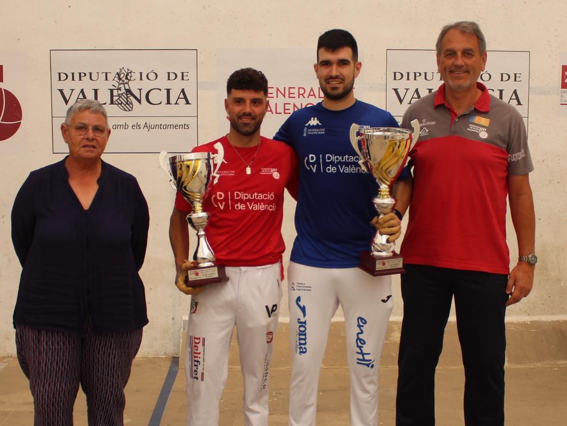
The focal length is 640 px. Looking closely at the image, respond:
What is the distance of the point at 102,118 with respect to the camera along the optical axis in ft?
8.00

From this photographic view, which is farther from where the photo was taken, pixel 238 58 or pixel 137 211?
pixel 238 58

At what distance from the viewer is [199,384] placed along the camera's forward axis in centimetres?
259

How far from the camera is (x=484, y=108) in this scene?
263cm

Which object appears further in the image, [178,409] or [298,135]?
[178,409]

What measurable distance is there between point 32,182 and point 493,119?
1.83 m

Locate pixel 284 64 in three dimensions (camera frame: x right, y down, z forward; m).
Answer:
(0.01, -1.03, 4.44)

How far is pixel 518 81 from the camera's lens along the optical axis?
451 centimetres

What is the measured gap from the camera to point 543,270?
4.59m

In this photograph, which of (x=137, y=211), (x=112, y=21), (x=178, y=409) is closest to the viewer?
(x=137, y=211)

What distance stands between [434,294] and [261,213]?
0.80 m

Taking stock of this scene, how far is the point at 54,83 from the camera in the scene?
14.5 feet

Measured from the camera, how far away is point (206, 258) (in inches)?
98.3

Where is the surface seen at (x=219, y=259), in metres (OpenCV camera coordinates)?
(-0.26, 0.19, 2.59)

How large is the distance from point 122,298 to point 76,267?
0.21m

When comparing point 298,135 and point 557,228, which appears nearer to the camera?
point 298,135

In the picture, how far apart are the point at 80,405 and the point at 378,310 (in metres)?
2.03

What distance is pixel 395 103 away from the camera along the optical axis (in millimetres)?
4509

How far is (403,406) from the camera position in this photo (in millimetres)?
2735

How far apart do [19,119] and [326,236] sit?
111 inches

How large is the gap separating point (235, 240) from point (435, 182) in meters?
0.85

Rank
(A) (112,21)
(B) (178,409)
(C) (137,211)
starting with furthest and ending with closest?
(A) (112,21)
(B) (178,409)
(C) (137,211)

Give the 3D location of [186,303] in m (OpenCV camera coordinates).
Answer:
(-0.69, 0.64, 4.54)
